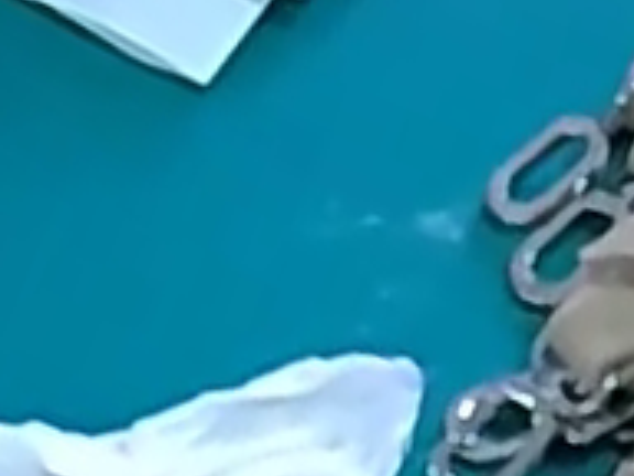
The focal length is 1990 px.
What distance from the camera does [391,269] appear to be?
42.3 cm

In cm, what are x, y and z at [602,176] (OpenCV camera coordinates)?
(6.1, -1.3, 42.4)

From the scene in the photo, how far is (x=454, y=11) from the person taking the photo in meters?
0.451

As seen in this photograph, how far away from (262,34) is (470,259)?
73mm

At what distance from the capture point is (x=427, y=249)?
42.5 centimetres

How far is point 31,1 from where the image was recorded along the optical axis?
459 mm

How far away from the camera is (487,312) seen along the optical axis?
0.417 meters

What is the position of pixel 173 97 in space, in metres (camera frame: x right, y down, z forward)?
(-0.032, -0.031, 0.448)

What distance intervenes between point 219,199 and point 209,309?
0.092 ft

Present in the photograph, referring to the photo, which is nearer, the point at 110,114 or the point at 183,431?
the point at 183,431

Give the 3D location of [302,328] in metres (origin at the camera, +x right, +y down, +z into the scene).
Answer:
(-0.003, 0.019, 0.415)

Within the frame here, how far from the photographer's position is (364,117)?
1.452 ft

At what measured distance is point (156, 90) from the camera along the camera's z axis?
448mm

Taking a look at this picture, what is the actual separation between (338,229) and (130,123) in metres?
0.054

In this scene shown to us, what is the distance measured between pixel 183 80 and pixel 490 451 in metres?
0.114

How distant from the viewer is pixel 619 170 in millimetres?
425

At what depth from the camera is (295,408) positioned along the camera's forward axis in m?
0.404

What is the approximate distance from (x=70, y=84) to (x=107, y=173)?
1.00 inches
